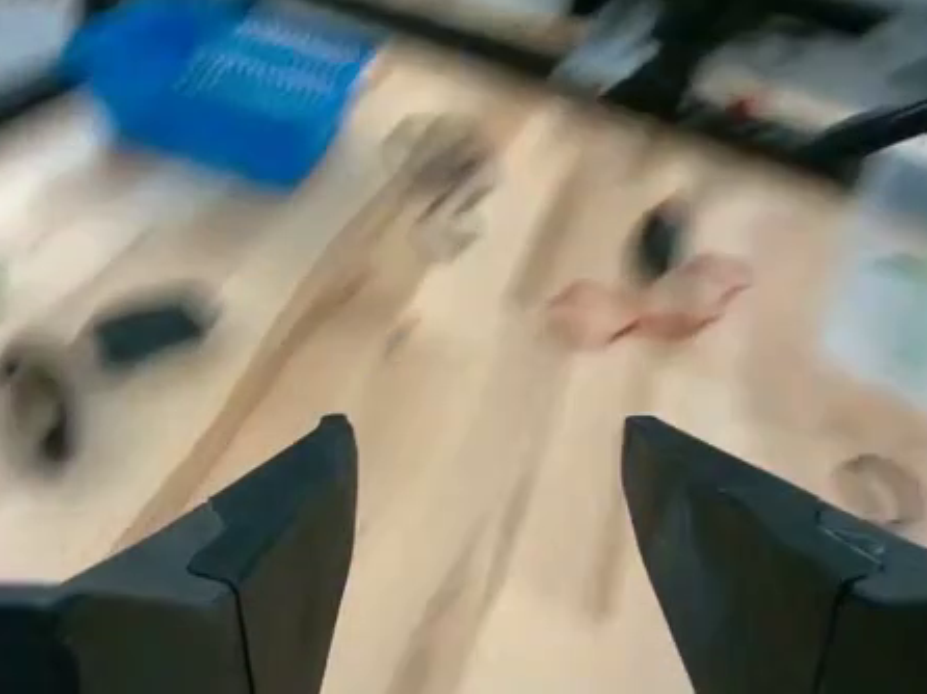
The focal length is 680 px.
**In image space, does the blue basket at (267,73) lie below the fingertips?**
No

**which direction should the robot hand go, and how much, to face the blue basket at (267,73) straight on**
126 mm left, 61 mm up

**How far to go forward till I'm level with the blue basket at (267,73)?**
About 398 mm

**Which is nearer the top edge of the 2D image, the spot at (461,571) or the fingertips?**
The fingertips

